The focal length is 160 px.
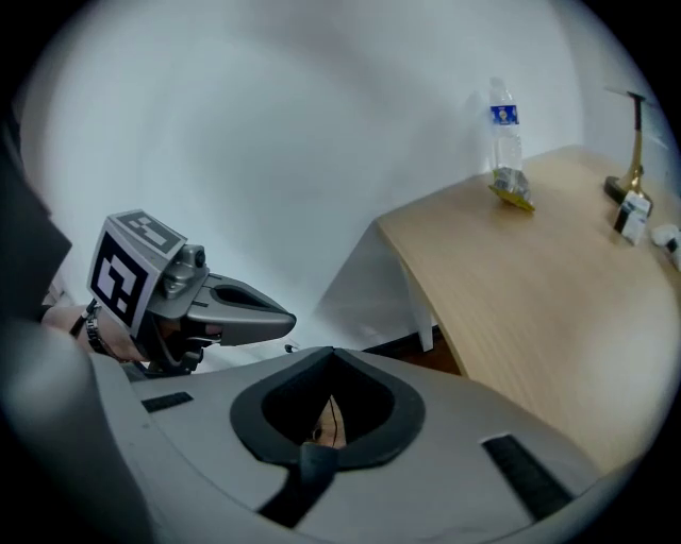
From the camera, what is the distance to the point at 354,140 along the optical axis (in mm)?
260

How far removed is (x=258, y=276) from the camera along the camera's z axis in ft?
1.46

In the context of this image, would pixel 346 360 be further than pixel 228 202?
No

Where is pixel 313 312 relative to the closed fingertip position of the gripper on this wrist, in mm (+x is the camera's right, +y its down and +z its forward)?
(-84, 99, 453)

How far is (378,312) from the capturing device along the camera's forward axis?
0.59 m

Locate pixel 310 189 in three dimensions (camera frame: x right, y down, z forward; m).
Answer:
(-0.060, -0.171, 0.315)

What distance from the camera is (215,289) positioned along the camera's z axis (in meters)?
0.14

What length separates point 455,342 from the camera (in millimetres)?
126

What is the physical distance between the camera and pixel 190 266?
11.9 centimetres

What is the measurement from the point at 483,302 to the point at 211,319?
254 mm

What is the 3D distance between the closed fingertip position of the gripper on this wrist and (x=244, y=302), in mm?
124

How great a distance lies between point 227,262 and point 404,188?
0.50 meters

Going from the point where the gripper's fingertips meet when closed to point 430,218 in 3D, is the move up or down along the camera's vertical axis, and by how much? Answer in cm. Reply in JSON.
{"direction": "up", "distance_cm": 15.1}

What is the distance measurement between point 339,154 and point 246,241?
0.990ft

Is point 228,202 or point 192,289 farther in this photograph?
point 228,202

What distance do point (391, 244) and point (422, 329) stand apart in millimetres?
471

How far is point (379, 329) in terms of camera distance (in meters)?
0.67

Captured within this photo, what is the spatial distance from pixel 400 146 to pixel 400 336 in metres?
0.76

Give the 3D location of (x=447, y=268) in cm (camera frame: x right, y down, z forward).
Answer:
(14.0, -0.3, 18.4)

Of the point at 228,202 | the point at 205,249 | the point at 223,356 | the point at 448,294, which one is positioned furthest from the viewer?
the point at 223,356

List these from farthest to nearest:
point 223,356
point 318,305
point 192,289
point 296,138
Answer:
point 223,356, point 318,305, point 296,138, point 192,289

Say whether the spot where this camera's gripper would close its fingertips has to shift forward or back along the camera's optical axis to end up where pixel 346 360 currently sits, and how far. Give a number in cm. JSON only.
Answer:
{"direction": "back", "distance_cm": 2.2}

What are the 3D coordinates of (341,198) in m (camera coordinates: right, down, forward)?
(0.005, -0.157, 0.330)

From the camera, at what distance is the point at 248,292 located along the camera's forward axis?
174 mm

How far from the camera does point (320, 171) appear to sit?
294 millimetres

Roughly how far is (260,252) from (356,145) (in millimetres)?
340

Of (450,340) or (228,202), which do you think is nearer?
(450,340)
